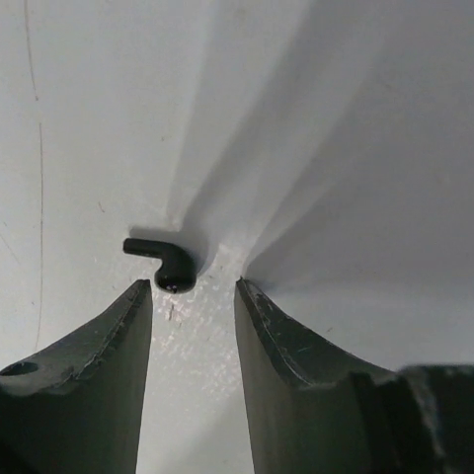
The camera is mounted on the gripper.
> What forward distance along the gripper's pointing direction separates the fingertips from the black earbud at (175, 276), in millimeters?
About 5mm
